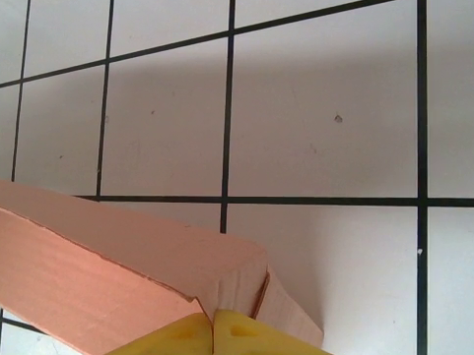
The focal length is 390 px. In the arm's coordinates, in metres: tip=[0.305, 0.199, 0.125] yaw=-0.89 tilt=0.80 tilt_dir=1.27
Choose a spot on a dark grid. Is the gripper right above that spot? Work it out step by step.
Dark grid: pixel (422, 202)
Where the gripper would land: (328, 295)
Offset right in the image ~ 0.045 m
Offset up in the image ~ 0.042 m
Image right, in the arm's axes = (cos(yaw), sin(yaw)) = (cos(-0.89), sin(-0.89)) = (0.629, -0.777)
Image up, in the arm's axes = (-sin(yaw), cos(yaw)) = (0.777, 0.629)
Move = offset right * image right + offset up * image up = 0.045 * (0.629, -0.777) + 0.042 * (0.777, 0.629) = (0.061, -0.009) m
New position = tip + move = (0.305, 0.199) + (0.061, -0.009) = (0.366, 0.190) m
Distance to move = sqrt(0.061**2 + (-0.009)**2) = 0.062 m
Lined up (within 0.02 m)? 0.062 >= 0.02, so no
